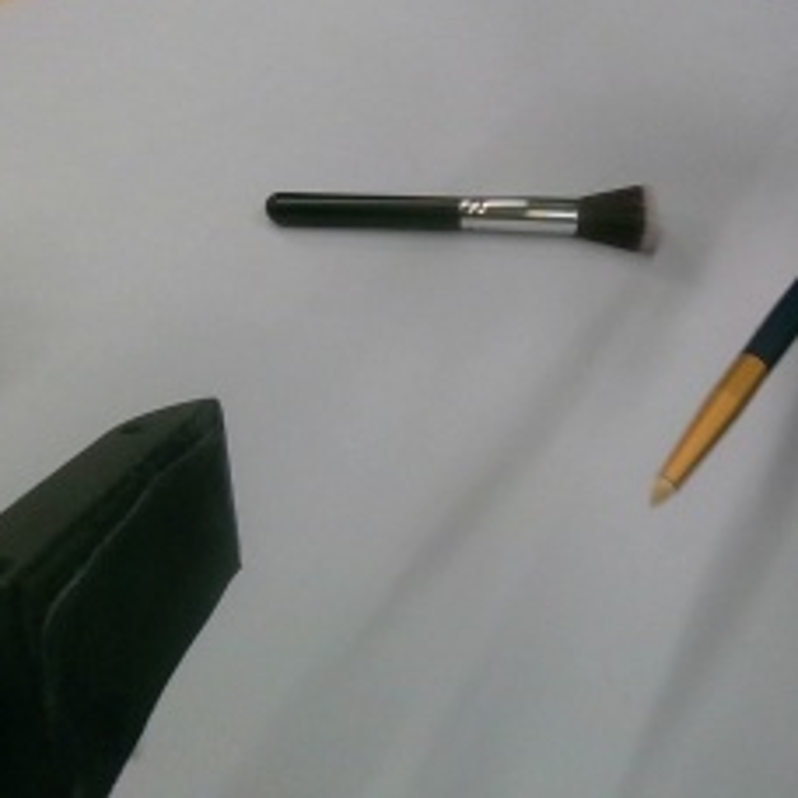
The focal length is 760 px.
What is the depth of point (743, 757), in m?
0.186
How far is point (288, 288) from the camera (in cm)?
27.0
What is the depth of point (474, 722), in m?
0.184
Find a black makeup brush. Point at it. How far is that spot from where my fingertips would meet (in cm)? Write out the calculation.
Where the fingertips would meet: at (568, 427), depth ≈ 11.4 cm
Black makeup brush: at (603, 218), depth ≈ 29.3 cm
Ahead = object depth - fingertip depth = 29.3 - 11.4 = 17.9 cm
Right of the fingertips ≈ 2.9 cm
Down from the fingertips ≈ -6.9 cm
Straight-line distance = sqrt(ahead^2 + right^2 + down^2) = sqrt(17.9^2 + 2.9^2 + (-6.9)^2) = 19.4 cm
